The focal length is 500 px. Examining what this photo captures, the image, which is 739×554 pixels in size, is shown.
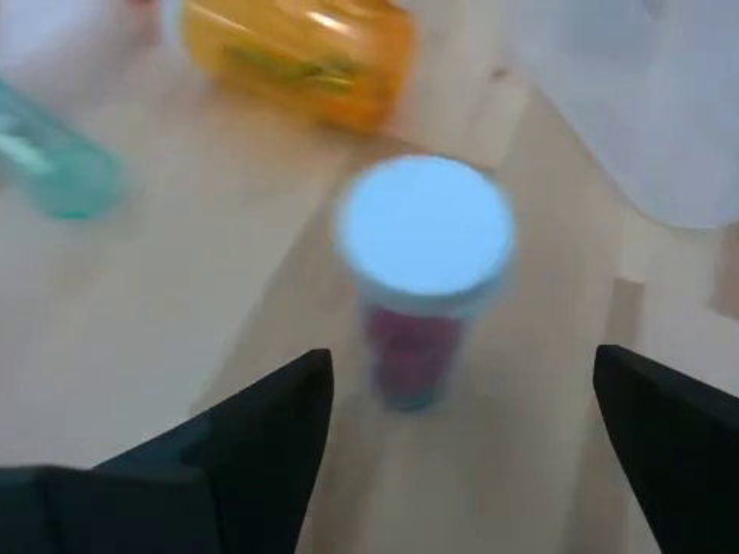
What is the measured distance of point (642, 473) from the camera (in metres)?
0.083

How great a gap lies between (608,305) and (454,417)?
0.057m

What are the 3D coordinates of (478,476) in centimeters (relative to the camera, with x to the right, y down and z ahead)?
(2.6, 4.7, 11.5)

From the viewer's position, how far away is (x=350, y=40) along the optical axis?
0.144 m

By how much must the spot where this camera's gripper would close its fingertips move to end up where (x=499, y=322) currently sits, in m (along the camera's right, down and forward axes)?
(0.016, -0.008, 0.027)

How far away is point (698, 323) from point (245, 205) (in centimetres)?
13.8

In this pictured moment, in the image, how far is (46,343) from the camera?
5.27 inches

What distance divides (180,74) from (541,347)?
158 mm

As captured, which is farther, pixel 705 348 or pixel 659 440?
pixel 705 348

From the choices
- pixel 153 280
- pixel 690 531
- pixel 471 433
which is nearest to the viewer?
pixel 690 531

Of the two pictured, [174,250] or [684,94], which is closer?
[174,250]

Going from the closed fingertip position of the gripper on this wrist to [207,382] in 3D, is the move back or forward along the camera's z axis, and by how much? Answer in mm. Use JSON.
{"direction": "forward", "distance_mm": 20}

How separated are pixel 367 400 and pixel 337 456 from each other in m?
0.015

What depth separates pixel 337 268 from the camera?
14.5 cm

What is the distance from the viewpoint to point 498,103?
0.596ft

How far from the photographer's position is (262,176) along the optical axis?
163mm

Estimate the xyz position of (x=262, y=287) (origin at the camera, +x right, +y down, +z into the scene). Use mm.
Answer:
(-29, 3, 142)

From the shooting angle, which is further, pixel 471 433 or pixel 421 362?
pixel 471 433

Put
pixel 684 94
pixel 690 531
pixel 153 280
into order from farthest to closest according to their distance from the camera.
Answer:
pixel 684 94
pixel 153 280
pixel 690 531

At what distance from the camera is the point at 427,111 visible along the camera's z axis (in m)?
0.179

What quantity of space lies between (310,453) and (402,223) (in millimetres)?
46

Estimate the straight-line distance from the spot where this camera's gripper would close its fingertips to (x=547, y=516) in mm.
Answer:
40

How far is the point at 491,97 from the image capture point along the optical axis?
0.184 meters

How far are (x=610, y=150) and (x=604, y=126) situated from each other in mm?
12

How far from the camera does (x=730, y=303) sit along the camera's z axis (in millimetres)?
137

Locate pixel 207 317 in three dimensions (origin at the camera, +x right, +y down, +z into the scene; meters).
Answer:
(-0.043, 0.011, 0.137)

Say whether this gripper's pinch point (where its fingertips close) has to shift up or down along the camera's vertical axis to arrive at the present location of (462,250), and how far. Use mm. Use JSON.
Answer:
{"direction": "up", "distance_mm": 24}
